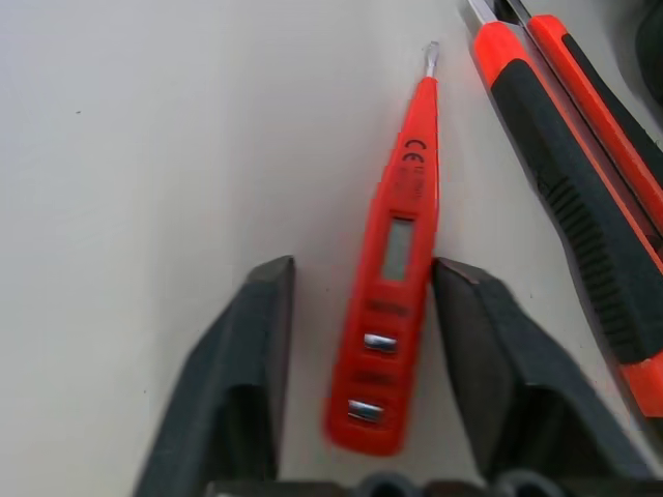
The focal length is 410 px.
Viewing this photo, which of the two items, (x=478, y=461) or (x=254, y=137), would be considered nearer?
(x=478, y=461)

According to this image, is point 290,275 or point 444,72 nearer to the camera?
point 290,275

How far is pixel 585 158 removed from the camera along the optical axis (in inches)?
4.01

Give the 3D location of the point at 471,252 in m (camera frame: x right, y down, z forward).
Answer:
(0.036, 0.000, 0.106)

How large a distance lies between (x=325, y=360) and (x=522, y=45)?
11.0 centimetres

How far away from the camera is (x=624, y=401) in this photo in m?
0.095

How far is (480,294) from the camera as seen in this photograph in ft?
0.263

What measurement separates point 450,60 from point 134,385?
0.127m

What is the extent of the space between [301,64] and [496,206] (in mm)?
70

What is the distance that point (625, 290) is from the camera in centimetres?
8.9

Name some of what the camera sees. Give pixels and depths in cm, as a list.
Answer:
- tester pen (397, 255): 9.3 cm

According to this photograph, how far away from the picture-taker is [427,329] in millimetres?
100

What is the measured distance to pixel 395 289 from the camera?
91 millimetres

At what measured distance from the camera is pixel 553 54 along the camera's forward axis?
119mm

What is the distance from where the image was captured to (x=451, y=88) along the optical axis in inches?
4.87

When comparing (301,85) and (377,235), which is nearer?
(377,235)

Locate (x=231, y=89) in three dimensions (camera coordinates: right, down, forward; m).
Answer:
(-0.029, -0.047, 0.118)

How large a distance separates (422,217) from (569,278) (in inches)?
1.87
